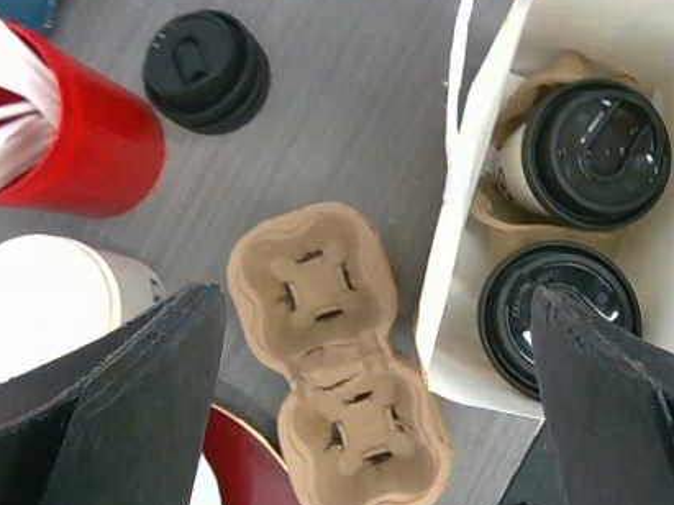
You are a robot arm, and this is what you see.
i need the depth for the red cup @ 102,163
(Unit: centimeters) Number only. 40.9
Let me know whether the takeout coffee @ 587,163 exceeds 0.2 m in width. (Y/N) N
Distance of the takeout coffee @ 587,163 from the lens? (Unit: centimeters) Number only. 35.9
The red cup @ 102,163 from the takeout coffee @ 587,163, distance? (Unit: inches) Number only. 11.7
